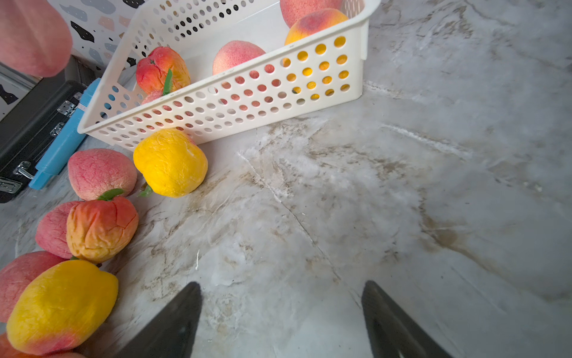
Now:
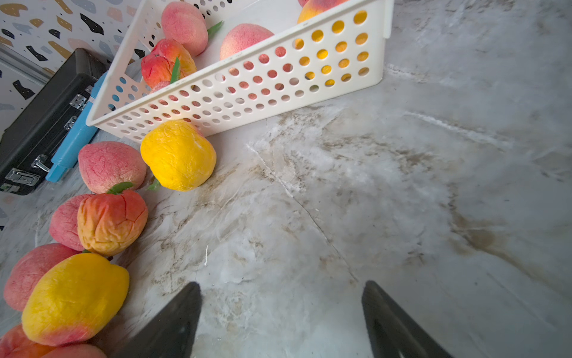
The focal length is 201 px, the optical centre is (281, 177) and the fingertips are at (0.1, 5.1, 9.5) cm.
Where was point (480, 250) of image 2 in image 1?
[446, 247]
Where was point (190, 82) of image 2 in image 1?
[184, 94]
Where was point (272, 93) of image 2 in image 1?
[261, 105]
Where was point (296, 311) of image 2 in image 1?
[284, 309]
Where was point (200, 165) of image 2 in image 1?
[192, 172]
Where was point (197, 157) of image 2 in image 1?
[189, 165]
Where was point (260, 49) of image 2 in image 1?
[251, 66]
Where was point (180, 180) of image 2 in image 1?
[173, 187]
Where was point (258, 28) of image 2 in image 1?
[249, 45]
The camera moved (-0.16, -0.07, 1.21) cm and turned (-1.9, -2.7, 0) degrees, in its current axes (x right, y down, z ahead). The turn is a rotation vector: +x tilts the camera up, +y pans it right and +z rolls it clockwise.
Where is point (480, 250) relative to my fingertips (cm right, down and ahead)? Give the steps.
In image 1: (446, 247)
Lens distortion: small, but non-square pixels can throw off triangulation
Depth by eye ≈ 12.1 cm
Right of the camera ≈ 12.0 cm
Down from the camera ≈ 4.1 cm
Offset = (right, down, depth) − fingertips = (12.0, 4.1, 12.1) − (0.1, 5.1, 9.5) = (11.9, -1.0, 2.6) cm
Would the fingertips close on that exact spot? no
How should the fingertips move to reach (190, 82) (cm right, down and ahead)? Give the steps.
In image 1: (184, 94)
Lens distortion: small
Without the rotation = (184, 94) rotated by (1.9, 2.7, 0) degrees = (194, 88)
Disparity in y = 88 − 82 = 6 px, too small to triangulate
Depth by eye ≈ 18.2 cm
Right of the camera ≈ -8.3 cm
Down from the camera ≈ -8.0 cm
Offset = (right, down, depth) − fingertips = (-8.3, -8.0, 18.2) − (0.1, 5.1, 9.5) = (-8.4, -13.1, 8.7) cm
Would the fingertips close on that exact spot? no
